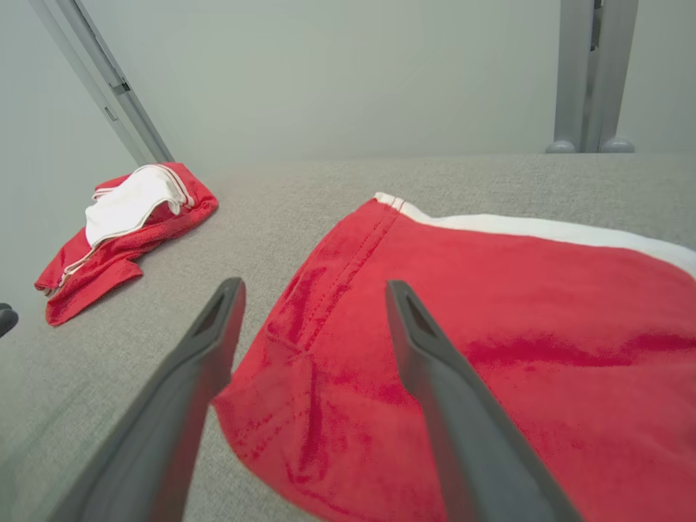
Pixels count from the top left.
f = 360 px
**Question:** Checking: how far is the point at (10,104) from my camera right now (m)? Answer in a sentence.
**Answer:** The distance from the camera to the point at (10,104) is 0.648m.

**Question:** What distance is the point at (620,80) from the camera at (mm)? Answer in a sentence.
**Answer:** The point at (620,80) appears at a camera distance of 482mm.

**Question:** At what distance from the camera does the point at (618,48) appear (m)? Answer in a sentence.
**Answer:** The depth of the point at (618,48) is 0.462m.

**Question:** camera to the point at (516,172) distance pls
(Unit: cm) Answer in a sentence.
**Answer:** The point at (516,172) appears at a camera distance of 30.0cm.

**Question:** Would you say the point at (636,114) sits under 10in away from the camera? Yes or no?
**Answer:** No

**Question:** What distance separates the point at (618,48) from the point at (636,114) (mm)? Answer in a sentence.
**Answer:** The real-world distance between the point at (618,48) and the point at (636,114) is approximately 92mm.

